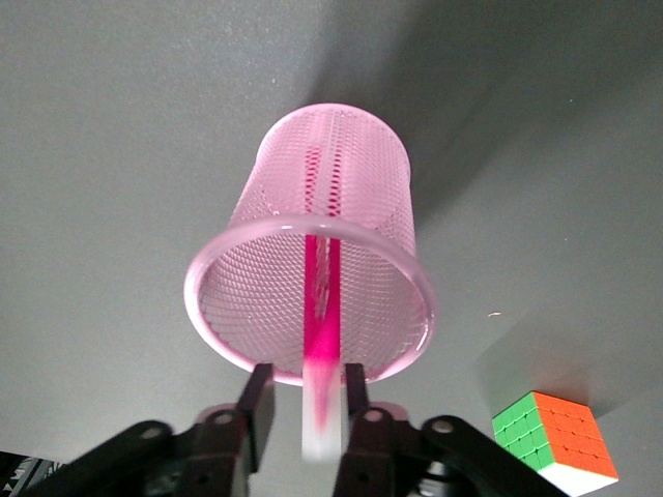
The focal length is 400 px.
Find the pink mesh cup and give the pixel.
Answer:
[311,224]

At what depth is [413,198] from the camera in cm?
22.2

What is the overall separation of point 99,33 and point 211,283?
12.6 centimetres

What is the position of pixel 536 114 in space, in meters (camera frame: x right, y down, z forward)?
(0.094, -0.065, 0.186)

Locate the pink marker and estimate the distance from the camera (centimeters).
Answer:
(319, 311), 14.8 centimeters

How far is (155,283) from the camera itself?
286 mm

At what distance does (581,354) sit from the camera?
30.2 cm

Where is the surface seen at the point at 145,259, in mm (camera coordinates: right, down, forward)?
(-128, 4, 270)

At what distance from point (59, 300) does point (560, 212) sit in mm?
354

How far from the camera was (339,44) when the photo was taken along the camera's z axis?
17.2 cm

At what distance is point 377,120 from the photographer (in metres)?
0.191

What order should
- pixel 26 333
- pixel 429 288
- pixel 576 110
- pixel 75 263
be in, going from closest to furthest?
pixel 429 288, pixel 576 110, pixel 75 263, pixel 26 333

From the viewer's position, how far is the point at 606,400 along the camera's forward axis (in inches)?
13.42

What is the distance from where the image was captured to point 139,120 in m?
0.203

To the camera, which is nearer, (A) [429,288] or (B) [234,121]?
(A) [429,288]

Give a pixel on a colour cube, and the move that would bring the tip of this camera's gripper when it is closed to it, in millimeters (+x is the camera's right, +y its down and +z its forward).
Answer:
(555, 440), offset (184, 85, 148)

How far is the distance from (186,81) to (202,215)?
0.263ft

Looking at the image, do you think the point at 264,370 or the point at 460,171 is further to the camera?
the point at 460,171

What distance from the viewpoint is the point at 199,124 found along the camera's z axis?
202 mm

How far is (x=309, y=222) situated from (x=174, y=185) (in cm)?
14.4
